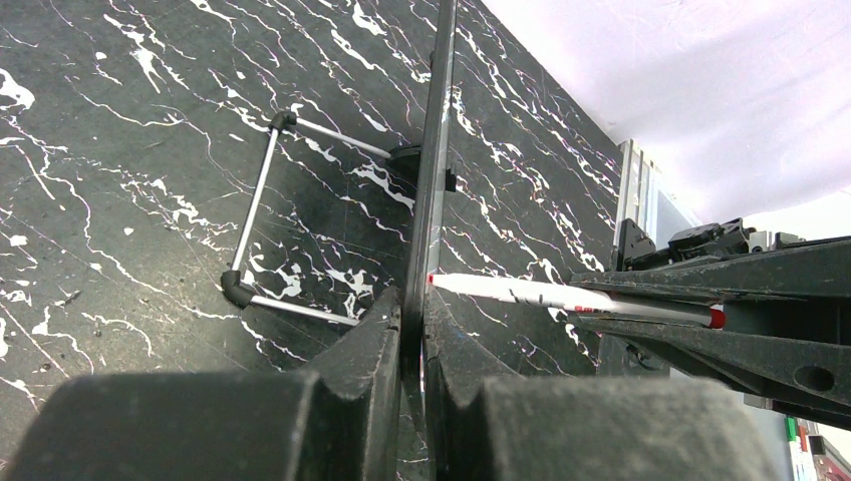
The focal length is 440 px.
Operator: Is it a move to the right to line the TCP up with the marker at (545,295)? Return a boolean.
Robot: True
